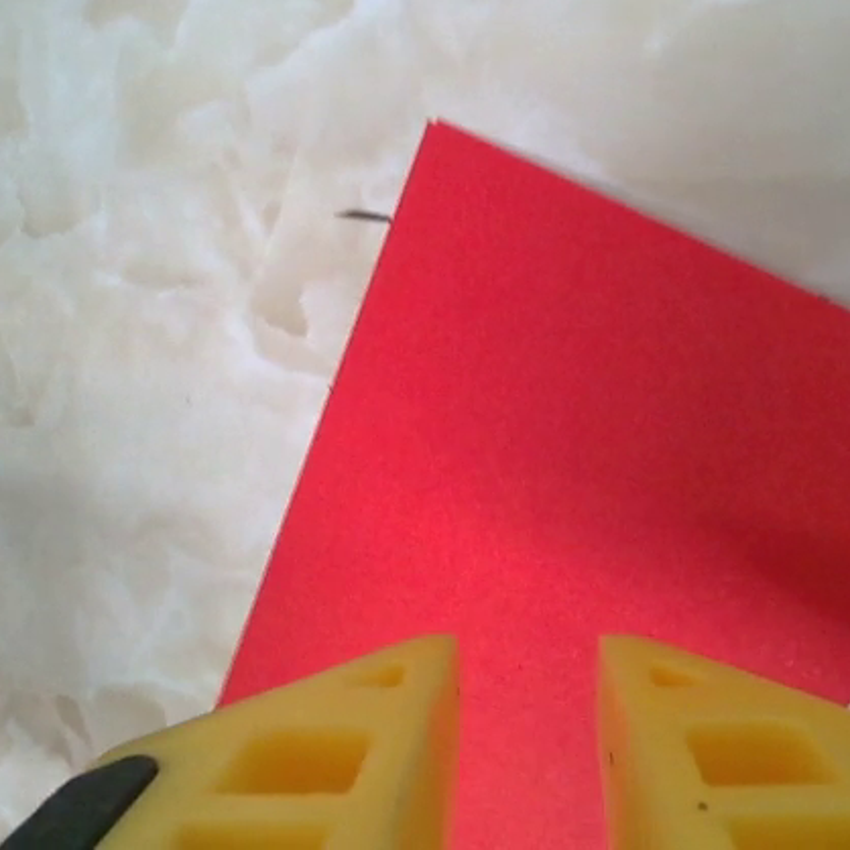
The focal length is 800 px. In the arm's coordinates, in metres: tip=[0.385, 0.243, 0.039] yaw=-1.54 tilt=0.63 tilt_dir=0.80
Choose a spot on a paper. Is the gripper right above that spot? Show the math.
Paper: pixel (627, 444)
Spot straight below the gripper: (622, 599)
Gap right in the image ≈ 0.002 m
Gap up in the image ≈ 0.024 m
Image right, in the arm's axes = (cos(yaw), sin(yaw)) = (cos(-1.54), sin(-1.54)) = (0.031, -1.000)
Image up, in the arm's axes = (-sin(yaw), cos(yaw)) = (1.000, 0.031)
Move = gap right * image right + gap up * image up = 0.002 * (0.031, -1.000) + 0.024 * (1.000, 0.031) = (0.024, -0.001) m
Target = tip + move = (0.385, 0.243) + (0.024, -0.001) = (0.409, 0.242) m
Distance to move = sqrt(0.024^2 + (-0.001)^2) = 0.024 m
Lined up (within 0.02 m)? 0.024 >= 0.02, so no
